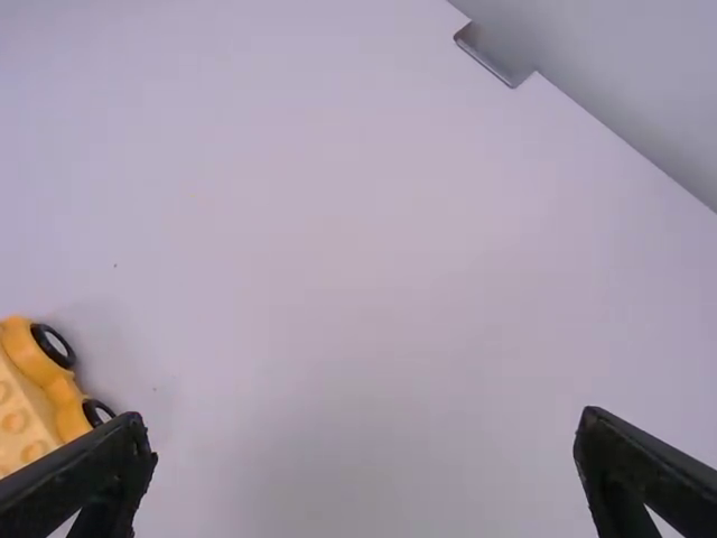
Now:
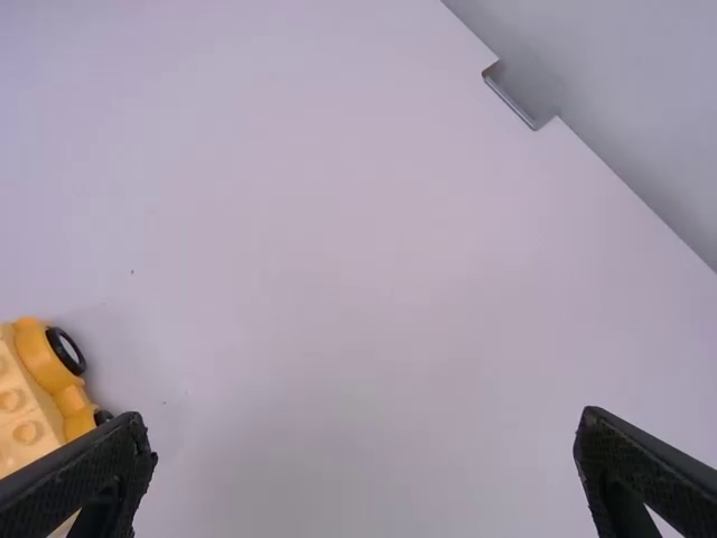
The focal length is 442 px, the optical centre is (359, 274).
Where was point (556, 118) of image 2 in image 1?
[535, 73]
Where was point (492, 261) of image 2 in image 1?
[476, 223]
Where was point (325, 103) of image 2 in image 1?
[294, 84]
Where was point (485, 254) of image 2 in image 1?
[469, 217]
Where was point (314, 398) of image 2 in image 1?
[302, 373]
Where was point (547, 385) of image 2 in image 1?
[542, 342]
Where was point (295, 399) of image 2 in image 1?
[283, 376]
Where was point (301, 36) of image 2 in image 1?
[266, 20]
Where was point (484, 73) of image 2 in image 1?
[456, 36]
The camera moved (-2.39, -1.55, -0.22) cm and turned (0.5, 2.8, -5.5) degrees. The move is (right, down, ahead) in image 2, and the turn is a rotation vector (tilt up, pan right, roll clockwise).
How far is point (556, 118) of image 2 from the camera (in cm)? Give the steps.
Match in image 1: (535, 73)
Lens distortion: small
Without the rotation = (535, 73) rotated by (-0.5, -2.8, 5.5) degrees = (528, 98)
Disparity in x = 528 - 556 = -28 px
Pixels from centre = 528 - 359 = 169 px
Depth = (focal length × move right - pixels from centre × move ahead) / disparity = (442 × (-2.39) - 169 × (-0.22)) / (-28) = (-1056.38 - (-37.18)) / (-28) = -1019.2 / (-28) = 36.4 cm
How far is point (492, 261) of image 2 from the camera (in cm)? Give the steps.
Match in image 1: (476, 223)
Lens distortion: small
Without the rotation = (476, 223) rotated by (-0.5, -2.8, 5.5) degrees = (457, 238)
Disparity in x = 457 - 492 = -35 px
Pixels from centre = 457 - 359 = 98 px
Depth = (focal length × move right - pixels from centre × move ahead) / disparity = (442 × (-2.39) - 98 × (-0.22)) / (-35) = (-1056.38 - (-21.56)) / (-35) = -1034.82 / (-35) = 29.6 cm
